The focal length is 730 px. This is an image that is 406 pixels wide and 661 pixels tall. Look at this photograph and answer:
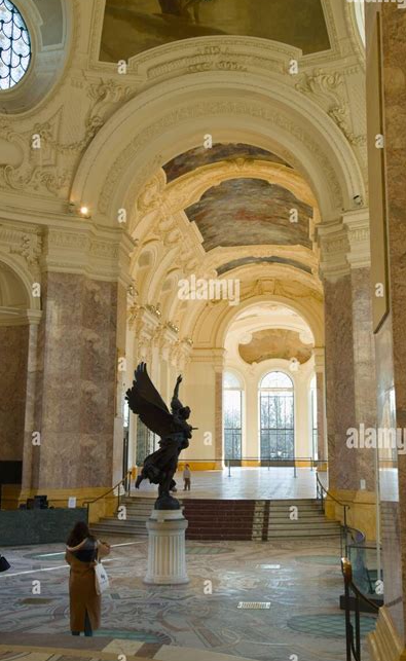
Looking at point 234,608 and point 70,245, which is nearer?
point 234,608

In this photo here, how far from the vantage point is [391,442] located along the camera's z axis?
5.11 metres

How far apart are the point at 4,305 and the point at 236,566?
890 centimetres

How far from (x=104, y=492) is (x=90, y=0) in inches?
459

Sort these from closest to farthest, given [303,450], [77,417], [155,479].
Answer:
[155,479] < [77,417] < [303,450]

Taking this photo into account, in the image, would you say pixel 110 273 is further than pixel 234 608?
Yes

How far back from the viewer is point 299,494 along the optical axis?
21.3 m

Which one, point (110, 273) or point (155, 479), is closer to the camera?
point (155, 479)

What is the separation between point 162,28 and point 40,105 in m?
3.62

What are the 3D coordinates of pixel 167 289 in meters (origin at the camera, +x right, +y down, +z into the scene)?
(-1.53, -1.75, 31.13)

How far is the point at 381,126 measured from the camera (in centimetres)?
544

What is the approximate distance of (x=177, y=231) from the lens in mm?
27632

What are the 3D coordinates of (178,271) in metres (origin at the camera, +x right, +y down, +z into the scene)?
(-1.03, -2.46, 30.67)

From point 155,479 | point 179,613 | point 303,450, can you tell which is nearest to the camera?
point 179,613

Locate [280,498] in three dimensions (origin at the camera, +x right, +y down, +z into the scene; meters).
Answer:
(2.10, 4.56, 20.01)

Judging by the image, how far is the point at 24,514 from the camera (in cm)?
1514

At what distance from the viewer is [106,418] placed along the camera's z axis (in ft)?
58.2

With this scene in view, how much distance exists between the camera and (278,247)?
33.2 metres

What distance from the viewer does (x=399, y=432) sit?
476 centimetres

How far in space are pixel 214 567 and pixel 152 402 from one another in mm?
3144

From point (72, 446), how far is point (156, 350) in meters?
13.9

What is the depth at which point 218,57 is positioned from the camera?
719 inches

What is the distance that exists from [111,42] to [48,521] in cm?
1140
